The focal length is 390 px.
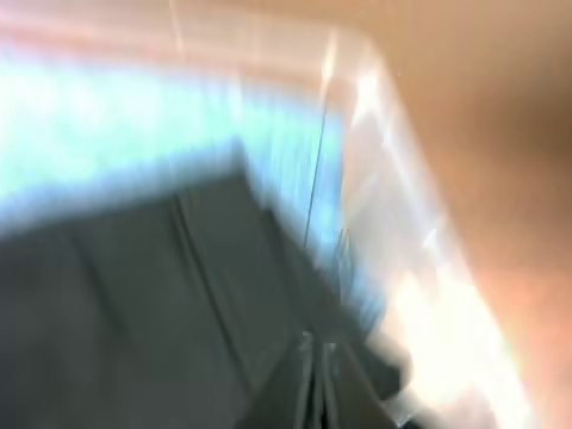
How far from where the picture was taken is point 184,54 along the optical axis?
26.5 centimetres

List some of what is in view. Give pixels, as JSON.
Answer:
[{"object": "clear container wall", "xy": [418, 238]}, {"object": "black cloth", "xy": [119, 311]}]

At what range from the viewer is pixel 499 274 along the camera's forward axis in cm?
40.5

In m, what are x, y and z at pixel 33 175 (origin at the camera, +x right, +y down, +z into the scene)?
(-0.135, -0.021, 0.221)

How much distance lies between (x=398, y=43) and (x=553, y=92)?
31.3 cm

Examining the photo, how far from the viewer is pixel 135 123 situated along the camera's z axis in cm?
24.5

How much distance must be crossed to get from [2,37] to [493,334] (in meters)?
0.439

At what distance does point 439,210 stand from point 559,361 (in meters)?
0.196

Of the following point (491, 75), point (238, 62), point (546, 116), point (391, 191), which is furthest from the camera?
point (546, 116)

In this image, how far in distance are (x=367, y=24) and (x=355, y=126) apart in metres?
0.218

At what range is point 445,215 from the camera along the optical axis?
0.435 metres

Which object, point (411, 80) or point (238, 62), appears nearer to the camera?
point (238, 62)

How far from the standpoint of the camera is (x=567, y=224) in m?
0.491

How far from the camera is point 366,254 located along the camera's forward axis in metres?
0.266

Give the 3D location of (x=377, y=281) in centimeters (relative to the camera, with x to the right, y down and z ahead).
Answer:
(6.1, 4.5, 25.4)

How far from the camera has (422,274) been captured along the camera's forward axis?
0.744 feet

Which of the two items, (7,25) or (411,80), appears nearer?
(7,25)

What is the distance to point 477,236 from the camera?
1.405 ft
